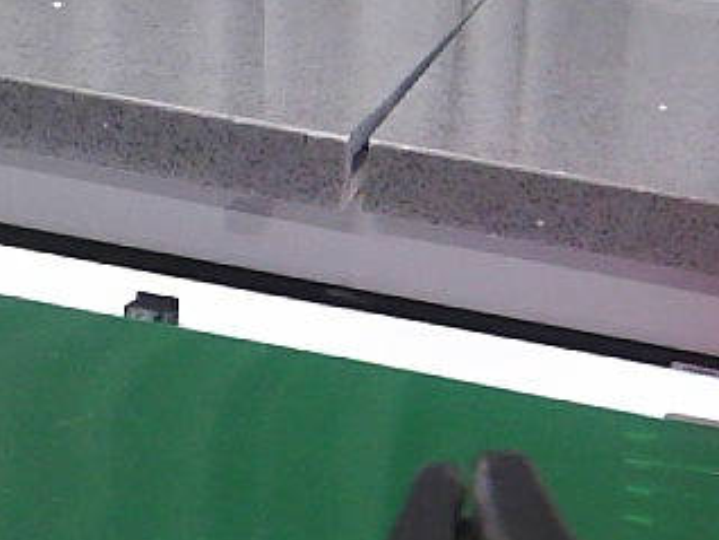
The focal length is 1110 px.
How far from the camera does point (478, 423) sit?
1.198 ft

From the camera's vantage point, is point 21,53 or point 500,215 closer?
point 500,215

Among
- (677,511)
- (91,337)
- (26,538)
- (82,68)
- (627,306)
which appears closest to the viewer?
(26,538)

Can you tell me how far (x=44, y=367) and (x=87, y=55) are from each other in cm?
29.7

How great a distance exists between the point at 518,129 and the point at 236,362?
0.256 m

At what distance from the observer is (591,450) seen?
35.7 centimetres

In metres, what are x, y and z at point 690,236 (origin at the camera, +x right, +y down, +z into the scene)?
(0.158, -0.016, 0.519)

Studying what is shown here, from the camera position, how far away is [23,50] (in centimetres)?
61.8

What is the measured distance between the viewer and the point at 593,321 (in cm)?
56.5

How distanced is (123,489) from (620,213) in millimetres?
291

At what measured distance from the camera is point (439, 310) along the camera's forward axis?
0.583 meters

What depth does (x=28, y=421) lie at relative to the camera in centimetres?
34.6

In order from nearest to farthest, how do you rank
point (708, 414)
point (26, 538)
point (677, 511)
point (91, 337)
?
point (26, 538), point (677, 511), point (91, 337), point (708, 414)

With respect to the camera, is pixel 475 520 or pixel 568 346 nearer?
pixel 475 520

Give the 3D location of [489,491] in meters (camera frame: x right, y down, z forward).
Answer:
(0.012, 0.021, 0.103)

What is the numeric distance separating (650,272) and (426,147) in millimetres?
127

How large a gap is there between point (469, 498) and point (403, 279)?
0.478 meters

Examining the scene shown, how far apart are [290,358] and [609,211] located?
0.663 ft

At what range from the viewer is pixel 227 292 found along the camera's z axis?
0.589 m

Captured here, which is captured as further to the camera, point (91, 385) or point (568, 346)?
point (568, 346)

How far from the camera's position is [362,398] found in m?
0.373

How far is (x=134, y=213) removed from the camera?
0.600 meters

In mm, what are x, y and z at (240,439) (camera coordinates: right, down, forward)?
(-36, 52, 345)
